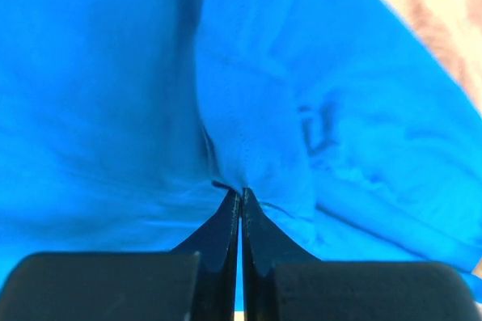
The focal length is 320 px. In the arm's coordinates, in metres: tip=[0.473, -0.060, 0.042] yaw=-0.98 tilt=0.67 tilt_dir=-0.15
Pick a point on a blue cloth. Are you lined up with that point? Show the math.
Blue cloth: pixel (310, 102)
Where the gripper would land if it went straight down: (229, 186)
Offset right in the image ≈ 0.053 m
Offset up in the image ≈ 0.036 m
Image right, in the arm's axes = (cos(yaw), sin(yaw)) = (cos(-0.98), sin(-0.98)) = (0.557, -0.830)
Image up, in the arm's axes = (-sin(yaw), cos(yaw)) = (0.830, 0.557)
Move = offset right × image right + offset up × image up = 0.053 × (0.557, -0.830) + 0.036 × (0.830, 0.557) = (0.059, -0.024) m
Goal = tip + move = (0.473, -0.060) + (0.059, -0.024) = (0.532, -0.084) m
Distance to move = √(0.059² + (-0.024)²) = 0.064 m
Lined up (within 0.02 m)? 0.064 ≥ 0.02, so no
